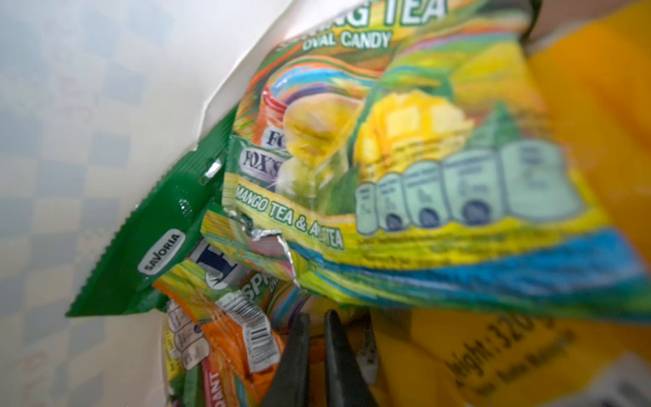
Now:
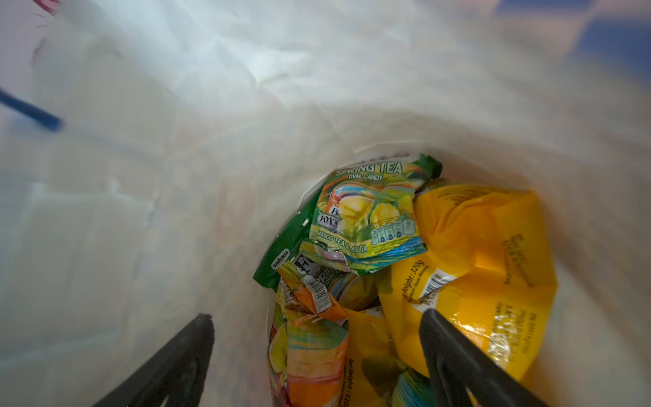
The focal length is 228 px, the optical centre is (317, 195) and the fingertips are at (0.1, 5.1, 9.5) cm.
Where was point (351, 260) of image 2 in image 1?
[309, 257]
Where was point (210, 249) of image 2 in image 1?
out of view
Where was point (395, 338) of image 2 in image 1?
out of view
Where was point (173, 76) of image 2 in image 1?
out of view
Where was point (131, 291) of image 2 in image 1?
out of view
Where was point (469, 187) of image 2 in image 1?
out of view
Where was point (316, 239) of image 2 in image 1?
[234, 208]
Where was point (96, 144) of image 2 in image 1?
out of view
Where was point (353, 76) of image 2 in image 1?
out of view
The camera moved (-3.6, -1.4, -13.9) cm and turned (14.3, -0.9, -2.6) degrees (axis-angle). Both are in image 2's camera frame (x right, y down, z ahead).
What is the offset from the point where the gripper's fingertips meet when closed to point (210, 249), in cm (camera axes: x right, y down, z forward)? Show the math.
Match in image 1: out of view, so can't triangulate
Estimated depth ≈ 15.7 cm
Right of the camera ≈ -7.4 cm
Down from the camera ≈ 3.5 cm
From the fingertips = (right, down, depth) − fingertips = (-7.4, 3.5, 15.7) − (0.1, 5.1, 9.5) = (-7.5, -1.6, 6.2) cm
Between the fingers? no
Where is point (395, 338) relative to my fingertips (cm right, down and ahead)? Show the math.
Match in image 1: out of view, so can't triangulate
Estimated depth ≈ 18.5 cm
Right of the camera ≈ 6.4 cm
Down from the camera ≈ 10.8 cm
From the fingertips = (right, down, depth) − fingertips = (6.4, 10.8, 18.5) − (0.1, 5.1, 9.5) = (6.3, 5.7, 9.0) cm
Between the fingers? no
